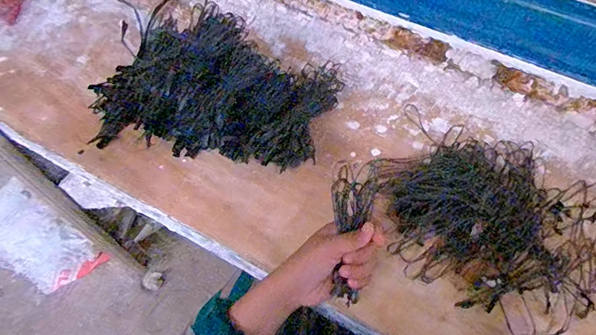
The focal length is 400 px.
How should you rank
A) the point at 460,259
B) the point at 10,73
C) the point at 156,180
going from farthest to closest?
the point at 10,73 → the point at 156,180 → the point at 460,259

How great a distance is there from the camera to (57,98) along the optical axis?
557 mm

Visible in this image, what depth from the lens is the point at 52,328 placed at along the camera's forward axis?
3.821 feet

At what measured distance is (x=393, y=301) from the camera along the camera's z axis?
0.437 meters

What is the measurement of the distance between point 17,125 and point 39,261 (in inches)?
35.51

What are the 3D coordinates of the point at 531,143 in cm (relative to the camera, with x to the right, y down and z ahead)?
(31.8, -3.3, 53.1)

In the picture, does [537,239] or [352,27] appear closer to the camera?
[537,239]

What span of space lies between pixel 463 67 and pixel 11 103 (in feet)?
2.110

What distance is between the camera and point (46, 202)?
4.407 feet

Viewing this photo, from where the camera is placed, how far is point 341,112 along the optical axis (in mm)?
558

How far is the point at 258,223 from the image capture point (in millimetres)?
482

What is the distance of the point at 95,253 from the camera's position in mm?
1264

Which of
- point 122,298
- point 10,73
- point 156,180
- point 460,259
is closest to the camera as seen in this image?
point 460,259

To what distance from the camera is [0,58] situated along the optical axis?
1.914 feet

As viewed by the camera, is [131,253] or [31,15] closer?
[31,15]

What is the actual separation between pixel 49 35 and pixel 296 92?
1.323ft

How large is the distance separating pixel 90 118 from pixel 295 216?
0.303m

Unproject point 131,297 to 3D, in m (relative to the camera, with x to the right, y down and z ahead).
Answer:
(-0.485, 0.380, 1.183)

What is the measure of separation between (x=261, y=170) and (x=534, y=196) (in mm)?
342

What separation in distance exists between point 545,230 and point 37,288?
135.1 cm

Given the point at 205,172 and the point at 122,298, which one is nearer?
the point at 205,172

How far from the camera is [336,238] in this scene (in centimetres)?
40.5

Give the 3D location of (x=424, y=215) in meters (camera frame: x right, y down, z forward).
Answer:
(0.147, 0.056, 0.461)
